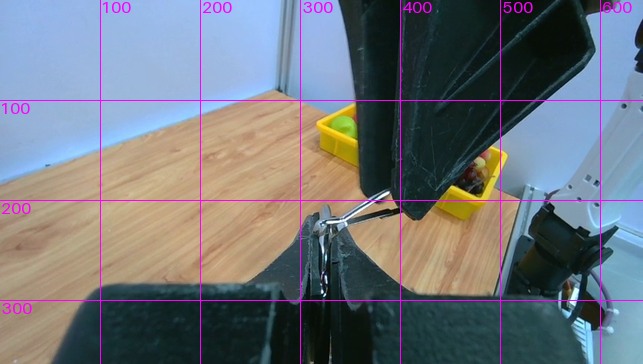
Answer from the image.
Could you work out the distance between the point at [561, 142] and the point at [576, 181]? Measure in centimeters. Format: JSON {"estimate_cm": 34.6}
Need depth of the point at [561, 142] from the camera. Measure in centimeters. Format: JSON {"estimate_cm": 68.2}
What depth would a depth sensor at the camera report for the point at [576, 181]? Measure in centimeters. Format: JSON {"estimate_cm": 40.1}
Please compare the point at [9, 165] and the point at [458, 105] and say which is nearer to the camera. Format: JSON {"estimate": "point at [458, 105]"}
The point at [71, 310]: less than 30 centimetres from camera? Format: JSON {"estimate": false}
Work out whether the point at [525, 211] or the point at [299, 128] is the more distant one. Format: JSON {"estimate": "point at [299, 128]"}
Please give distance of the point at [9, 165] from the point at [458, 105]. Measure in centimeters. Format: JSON {"estimate_cm": 70.9}
